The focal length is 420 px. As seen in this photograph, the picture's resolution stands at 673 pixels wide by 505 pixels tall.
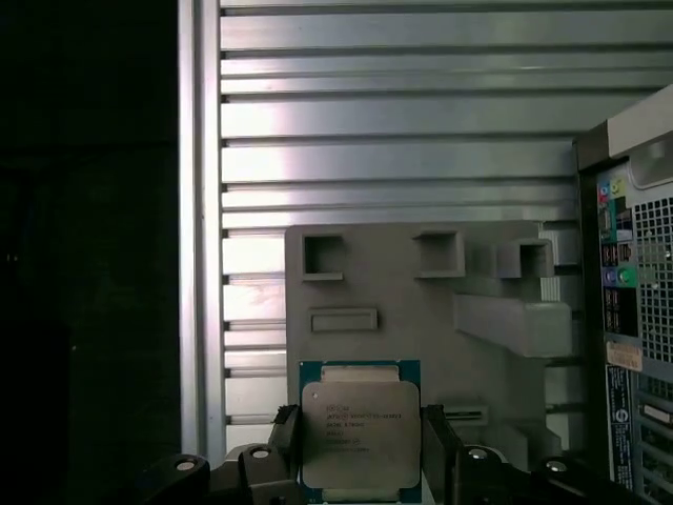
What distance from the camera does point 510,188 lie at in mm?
365

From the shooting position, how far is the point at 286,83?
36.7 centimetres

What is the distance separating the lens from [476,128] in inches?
14.42

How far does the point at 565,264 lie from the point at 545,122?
127 millimetres

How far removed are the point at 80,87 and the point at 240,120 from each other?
44.57 inches

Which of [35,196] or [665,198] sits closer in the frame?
[665,198]

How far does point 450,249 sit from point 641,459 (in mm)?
227

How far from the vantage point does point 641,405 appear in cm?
31.9

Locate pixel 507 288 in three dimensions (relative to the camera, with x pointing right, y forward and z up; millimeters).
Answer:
(147, 355, -26)

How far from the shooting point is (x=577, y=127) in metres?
0.366

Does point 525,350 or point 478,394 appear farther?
point 478,394

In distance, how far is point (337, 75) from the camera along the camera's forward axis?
14.58 inches

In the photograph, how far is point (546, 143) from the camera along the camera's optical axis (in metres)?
0.366

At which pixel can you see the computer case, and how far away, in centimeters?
(631,316), 31.1 centimeters

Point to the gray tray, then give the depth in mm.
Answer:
[405, 316], 352 mm

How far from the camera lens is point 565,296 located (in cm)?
36.1

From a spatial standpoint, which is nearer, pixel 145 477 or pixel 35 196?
pixel 145 477

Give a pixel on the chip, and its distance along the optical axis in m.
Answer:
[360, 432], 0.149 m

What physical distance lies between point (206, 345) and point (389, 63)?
29.4cm

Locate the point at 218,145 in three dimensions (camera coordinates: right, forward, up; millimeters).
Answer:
(-102, 363, 98)
